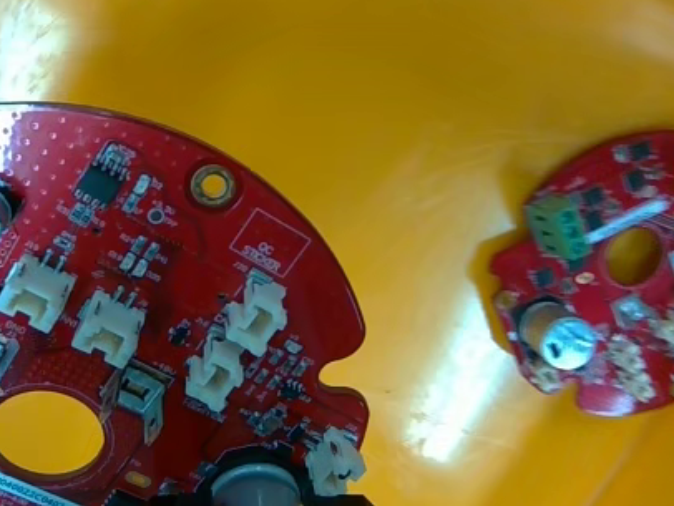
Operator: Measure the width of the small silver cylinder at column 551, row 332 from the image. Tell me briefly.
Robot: Close to 1.5 centimetres.
